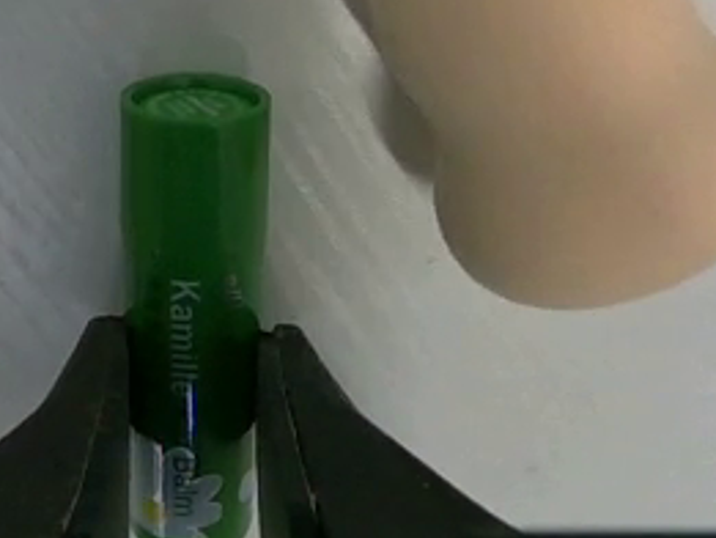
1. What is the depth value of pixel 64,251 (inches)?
5.8 in
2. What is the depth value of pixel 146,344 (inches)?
5.4 in
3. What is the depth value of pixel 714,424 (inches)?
6.9 in
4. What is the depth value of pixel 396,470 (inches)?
3.7 in
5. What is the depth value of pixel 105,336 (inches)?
5.2 in
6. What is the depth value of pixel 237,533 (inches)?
6.0 in
